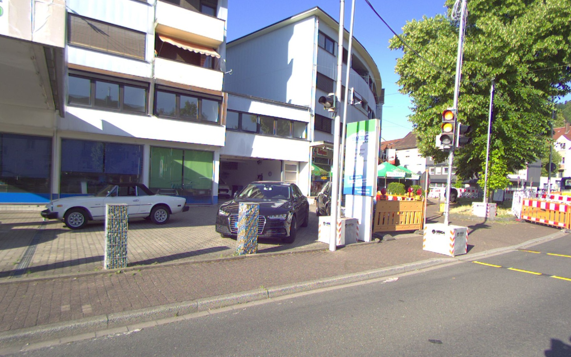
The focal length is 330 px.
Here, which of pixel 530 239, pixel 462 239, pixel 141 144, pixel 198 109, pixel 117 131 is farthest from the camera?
pixel 198 109

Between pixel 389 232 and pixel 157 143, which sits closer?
pixel 389 232

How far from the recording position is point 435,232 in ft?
26.2

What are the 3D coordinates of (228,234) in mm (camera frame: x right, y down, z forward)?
(-1440, 1358, 8321)

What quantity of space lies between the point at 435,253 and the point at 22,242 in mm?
8908

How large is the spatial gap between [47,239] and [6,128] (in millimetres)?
8868

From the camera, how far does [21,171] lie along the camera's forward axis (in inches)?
529

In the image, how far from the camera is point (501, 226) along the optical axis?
12.9m

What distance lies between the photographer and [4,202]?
41.6 ft

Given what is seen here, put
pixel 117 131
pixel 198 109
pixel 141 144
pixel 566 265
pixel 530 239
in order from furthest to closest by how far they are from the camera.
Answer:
pixel 198 109 > pixel 141 144 > pixel 117 131 > pixel 530 239 > pixel 566 265

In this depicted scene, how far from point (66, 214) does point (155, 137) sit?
7863 mm

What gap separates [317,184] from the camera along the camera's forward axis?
22968 mm

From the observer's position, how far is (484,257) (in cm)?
754

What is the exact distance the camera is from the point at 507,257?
7.64 meters

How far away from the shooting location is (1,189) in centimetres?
1336

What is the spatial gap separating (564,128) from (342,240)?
9544 centimetres

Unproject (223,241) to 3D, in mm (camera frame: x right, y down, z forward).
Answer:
(-1435, 1397, 7653)

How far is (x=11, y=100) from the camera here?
1238cm

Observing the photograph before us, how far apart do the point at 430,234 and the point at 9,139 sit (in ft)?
52.0

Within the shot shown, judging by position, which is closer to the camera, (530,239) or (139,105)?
(530,239)

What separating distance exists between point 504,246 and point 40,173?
671 inches

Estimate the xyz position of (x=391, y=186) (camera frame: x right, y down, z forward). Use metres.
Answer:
(6.51, 0.50, 20.83)

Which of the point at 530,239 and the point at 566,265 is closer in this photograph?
the point at 566,265
